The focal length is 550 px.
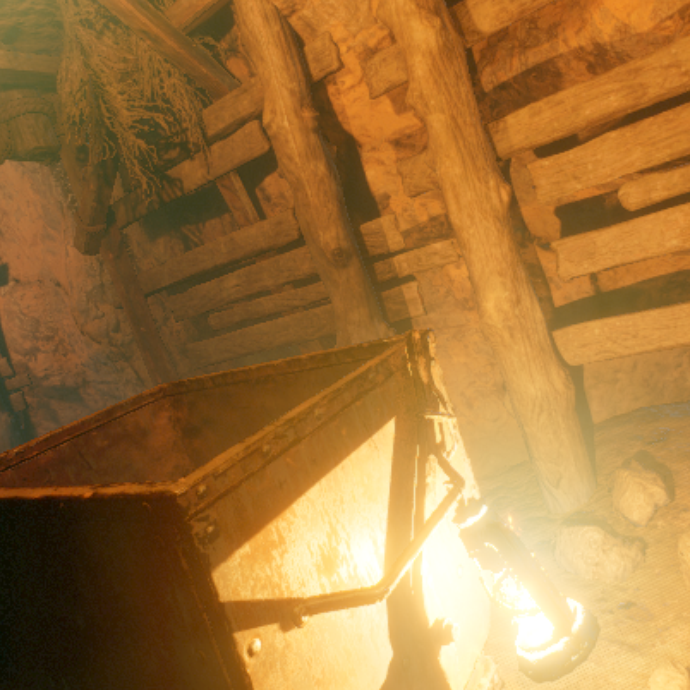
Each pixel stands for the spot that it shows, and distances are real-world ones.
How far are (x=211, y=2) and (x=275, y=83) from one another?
2.73 feet

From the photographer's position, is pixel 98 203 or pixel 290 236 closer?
pixel 290 236

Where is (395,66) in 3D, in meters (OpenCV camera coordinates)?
(0.33, -1.80, 3.38)

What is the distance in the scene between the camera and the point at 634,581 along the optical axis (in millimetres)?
2628

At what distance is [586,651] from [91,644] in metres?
1.18

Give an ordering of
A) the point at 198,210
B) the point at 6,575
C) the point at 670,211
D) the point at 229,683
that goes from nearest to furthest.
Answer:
1. the point at 229,683
2. the point at 6,575
3. the point at 670,211
4. the point at 198,210

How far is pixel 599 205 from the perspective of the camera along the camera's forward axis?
137 inches

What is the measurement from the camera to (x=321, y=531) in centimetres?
126

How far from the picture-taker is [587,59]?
3069 millimetres

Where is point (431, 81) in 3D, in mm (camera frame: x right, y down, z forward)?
(488, -1478, 2918)

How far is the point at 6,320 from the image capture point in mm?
7906

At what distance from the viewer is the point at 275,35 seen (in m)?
3.53

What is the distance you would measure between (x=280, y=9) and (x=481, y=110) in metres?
1.51

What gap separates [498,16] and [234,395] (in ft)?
8.33

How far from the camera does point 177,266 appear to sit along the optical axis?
5.13 meters

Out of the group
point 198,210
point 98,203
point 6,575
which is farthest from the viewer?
point 198,210

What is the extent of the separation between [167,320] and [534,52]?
4.51 m

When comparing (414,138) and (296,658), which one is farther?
(414,138)

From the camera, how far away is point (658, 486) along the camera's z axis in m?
2.86

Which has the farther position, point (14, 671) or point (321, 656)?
point (14, 671)

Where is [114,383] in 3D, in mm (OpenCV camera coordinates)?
(-2906, 449, 7354)

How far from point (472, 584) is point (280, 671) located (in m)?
0.80

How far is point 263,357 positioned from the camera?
5.71 meters
